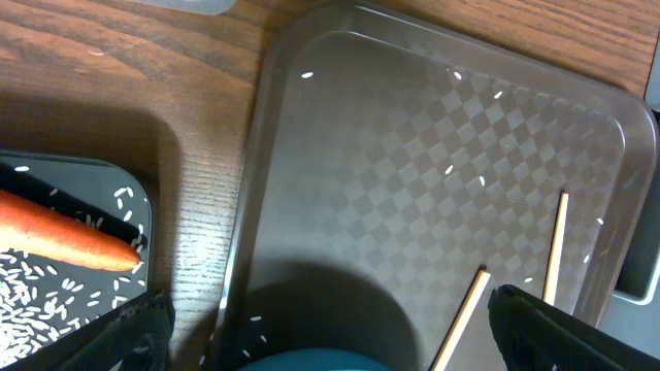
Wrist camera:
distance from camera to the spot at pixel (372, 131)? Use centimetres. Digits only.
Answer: 21.7
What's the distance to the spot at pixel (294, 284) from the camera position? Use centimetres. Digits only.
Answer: 22.4
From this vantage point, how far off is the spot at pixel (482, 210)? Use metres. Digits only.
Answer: 0.245
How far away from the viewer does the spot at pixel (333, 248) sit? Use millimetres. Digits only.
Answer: 225
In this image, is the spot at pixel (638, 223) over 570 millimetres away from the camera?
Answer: no
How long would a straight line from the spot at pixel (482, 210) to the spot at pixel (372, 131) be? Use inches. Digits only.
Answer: 4.1
